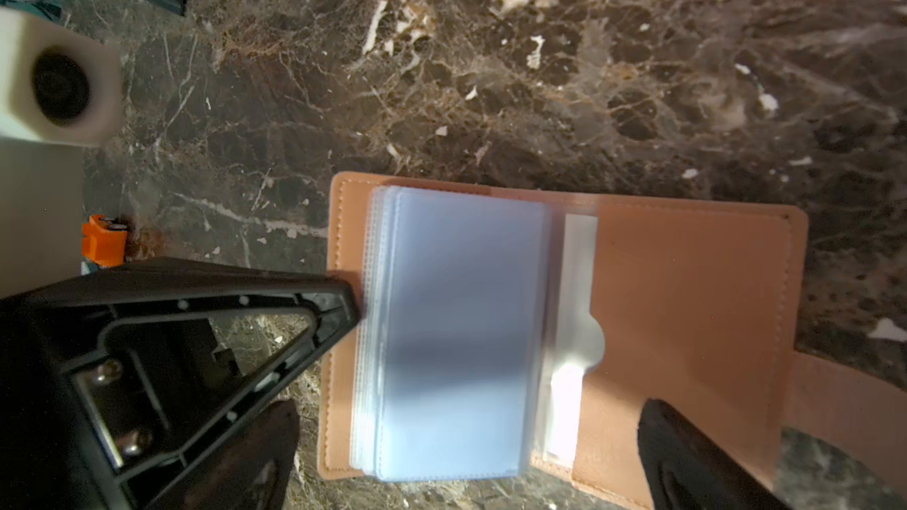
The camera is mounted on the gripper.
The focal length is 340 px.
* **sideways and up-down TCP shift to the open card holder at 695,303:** Right by 8cm, up by 1cm.
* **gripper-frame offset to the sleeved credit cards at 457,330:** Left by 0cm, up by 0cm, forward by 3cm.
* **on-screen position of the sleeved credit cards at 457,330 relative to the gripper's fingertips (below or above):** Above.
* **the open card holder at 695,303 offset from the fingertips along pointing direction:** 3cm.
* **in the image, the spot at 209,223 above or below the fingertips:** Above.
